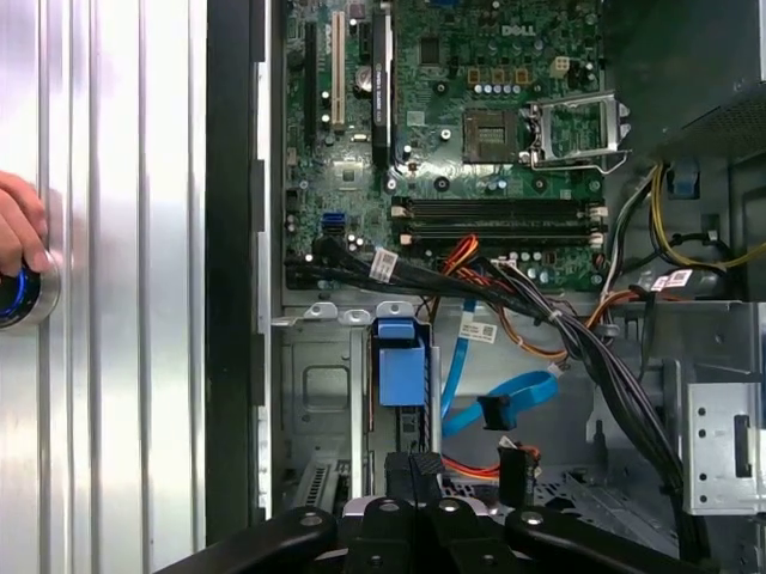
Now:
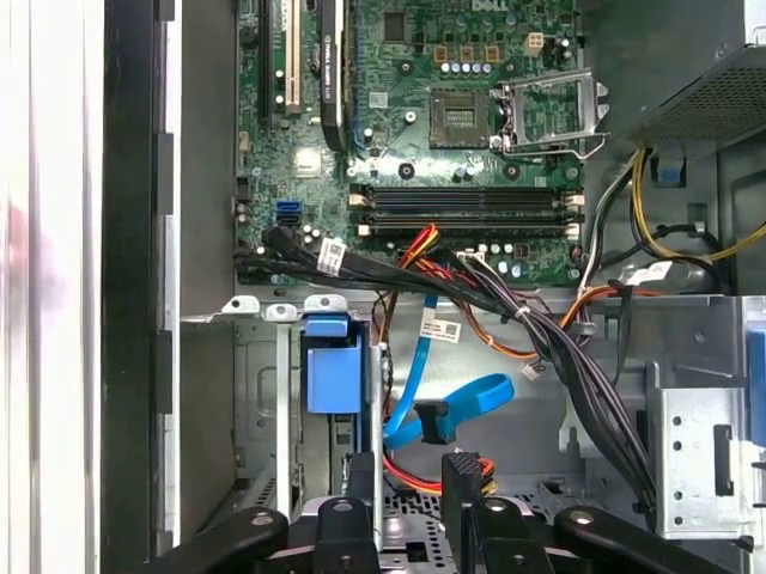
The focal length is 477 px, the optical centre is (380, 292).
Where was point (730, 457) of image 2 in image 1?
[748, 443]
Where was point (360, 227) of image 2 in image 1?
[402, 237]
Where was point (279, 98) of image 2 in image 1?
[325, 117]
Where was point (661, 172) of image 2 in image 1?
[676, 185]
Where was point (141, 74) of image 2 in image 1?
[238, 110]
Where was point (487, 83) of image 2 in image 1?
[516, 102]
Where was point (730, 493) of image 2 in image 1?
[748, 474]
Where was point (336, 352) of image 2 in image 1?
[404, 352]
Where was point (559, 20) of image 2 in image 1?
[583, 44]
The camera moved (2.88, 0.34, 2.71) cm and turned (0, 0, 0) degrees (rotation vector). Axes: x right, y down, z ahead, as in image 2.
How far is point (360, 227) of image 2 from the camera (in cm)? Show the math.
In image 1: (402, 237)
Lens distortion: small
With the camera's turn undone = (402, 237) rotated by (0, 0, 0) degrees = (402, 237)
Shift in x = 402 - 360 = 42 px
Pixels from centre = 402 - 380 = 22 px
Depth = (focal length * move right - pixels from centre * move ahead) / shift = (477 * 2.88 - 22 * 2.71) / 42 = (1373.76 - 59.62) / 42 = 1314.14 / 42 = 31.3 cm
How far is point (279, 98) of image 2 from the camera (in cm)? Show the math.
In image 1: (325, 117)
Lens distortion: small
With the camera's turn undone = (325, 117) rotated by (0, 0, 0) degrees = (325, 117)
Shift in x = 325 - 279 = 46 px
Pixels from centre = 325 - 380 = -55 px
Depth = (focal length * move right - pixels from centre * move ahead) / shift = (477 * 2.88 - (-55) * 2.71) / 46 = (1373.76 - (-149.05)) / 46 = 1522.81 / 46 = 33.1 cm
